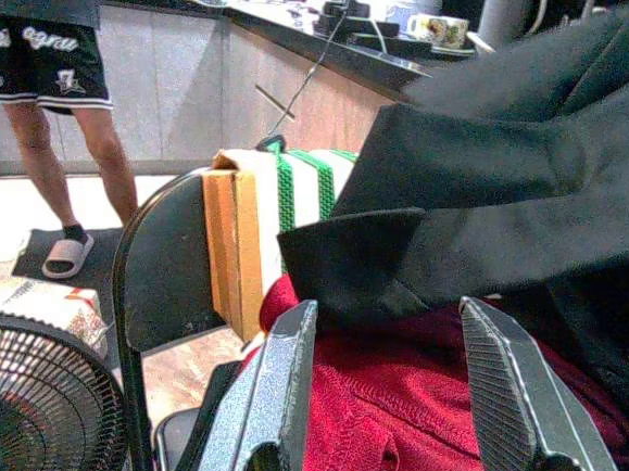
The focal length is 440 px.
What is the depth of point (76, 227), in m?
1.409
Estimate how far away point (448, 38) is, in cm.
122.0
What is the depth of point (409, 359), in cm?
19.0
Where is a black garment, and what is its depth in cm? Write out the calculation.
Position in the image: (52, 53)
Endpoints: (41, 105), (51, 23)
Size in the image = √((51 - 41)² + (105 - 23)²) = 83 px
Physical size ≈ 20.3 cm
Distance = focal length × physical size / size in the image = 440 × 20.3 / 83 = 107.6 cm
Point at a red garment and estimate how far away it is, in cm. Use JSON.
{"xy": [392, 453], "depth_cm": 16.1}
